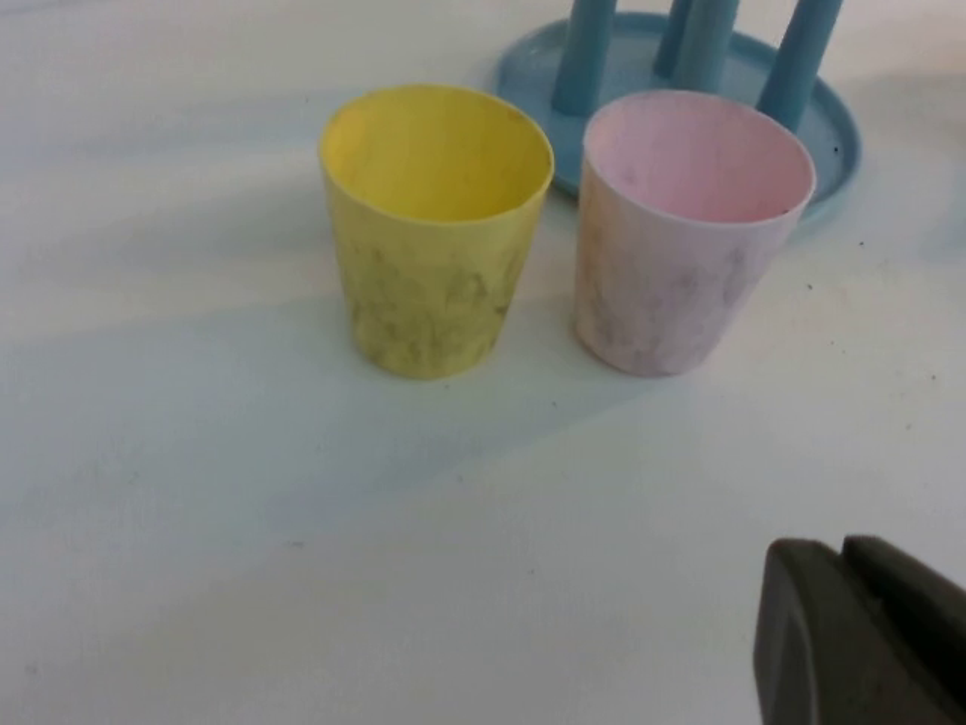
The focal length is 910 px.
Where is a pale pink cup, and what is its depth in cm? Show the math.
Location: (696, 185)
Opposite edges: (689, 369), (701, 93)
Size in pixels = sqrt((701 - 689)**2 + (369 - 93)**2) = 276 px
Actual size ~ 9.9 cm
Distance = focal length * actual size / size in pixels = 910 * 9.9 / 276 = 32.6 cm
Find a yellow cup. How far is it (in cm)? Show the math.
Location: (438, 172)
Opposite edges: (423, 85), (472, 366)
Size in pixels = sqrt((472 - 423)**2 + (366 - 85)**2) = 285 px
Actual size ~ 10.0 cm
Distance = focal length * actual size / size in pixels = 910 * 10.0 / 285 = 31.9 cm
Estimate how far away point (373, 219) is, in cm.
27.3
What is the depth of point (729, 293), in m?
0.302
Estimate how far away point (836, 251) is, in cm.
42.6
